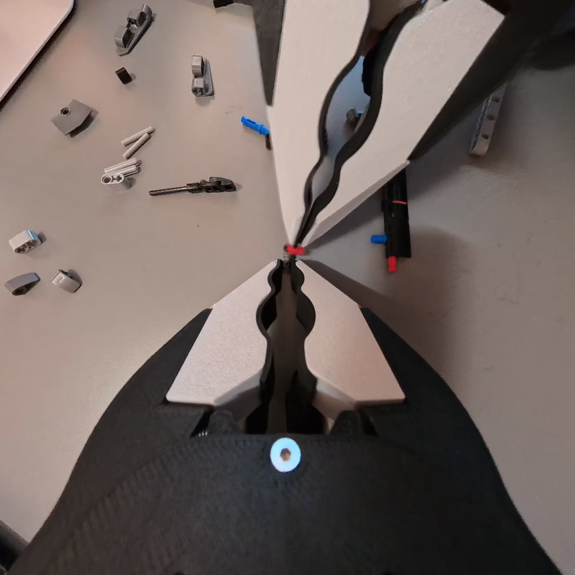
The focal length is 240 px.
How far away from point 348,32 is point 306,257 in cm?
10.0

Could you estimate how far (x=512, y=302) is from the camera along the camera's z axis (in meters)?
0.147

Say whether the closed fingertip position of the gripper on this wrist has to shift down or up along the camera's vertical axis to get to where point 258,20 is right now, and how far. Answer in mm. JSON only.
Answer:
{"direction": "up", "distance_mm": 68}

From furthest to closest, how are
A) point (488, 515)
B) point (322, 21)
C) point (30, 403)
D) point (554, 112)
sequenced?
point (554, 112), point (30, 403), point (322, 21), point (488, 515)

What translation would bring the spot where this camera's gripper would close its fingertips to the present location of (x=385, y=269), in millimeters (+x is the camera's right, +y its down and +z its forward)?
(62, 4, 1)

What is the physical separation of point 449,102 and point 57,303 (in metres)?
0.224

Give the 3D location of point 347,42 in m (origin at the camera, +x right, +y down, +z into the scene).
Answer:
(0.019, -0.077, 0.076)

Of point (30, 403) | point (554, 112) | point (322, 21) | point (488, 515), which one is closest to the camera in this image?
point (488, 515)

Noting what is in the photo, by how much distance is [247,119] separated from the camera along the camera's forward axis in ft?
0.568

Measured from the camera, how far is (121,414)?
6.0cm

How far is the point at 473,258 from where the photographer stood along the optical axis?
0.153 metres

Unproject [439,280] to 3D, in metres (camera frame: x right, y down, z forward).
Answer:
(0.095, -0.004, 0.150)

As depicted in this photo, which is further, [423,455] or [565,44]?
[565,44]

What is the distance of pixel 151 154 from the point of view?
0.174 meters

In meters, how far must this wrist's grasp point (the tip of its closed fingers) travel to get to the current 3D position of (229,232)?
0.045

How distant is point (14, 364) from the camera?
0.474 feet

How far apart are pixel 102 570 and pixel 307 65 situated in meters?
0.130

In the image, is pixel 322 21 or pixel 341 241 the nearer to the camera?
pixel 322 21

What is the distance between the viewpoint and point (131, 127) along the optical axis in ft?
0.589

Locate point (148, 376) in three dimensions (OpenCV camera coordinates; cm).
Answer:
(-4.0, 2.6, 6.9)

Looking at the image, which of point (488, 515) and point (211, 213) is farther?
point (211, 213)

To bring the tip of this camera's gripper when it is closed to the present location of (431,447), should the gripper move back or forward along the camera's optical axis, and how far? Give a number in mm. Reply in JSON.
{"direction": "back", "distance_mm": 98}

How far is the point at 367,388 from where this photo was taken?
66mm

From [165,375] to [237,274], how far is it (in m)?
0.091

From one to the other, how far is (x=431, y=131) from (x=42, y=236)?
9.09 inches

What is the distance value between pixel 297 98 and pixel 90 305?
0.537 ft

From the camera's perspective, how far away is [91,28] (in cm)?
20.0
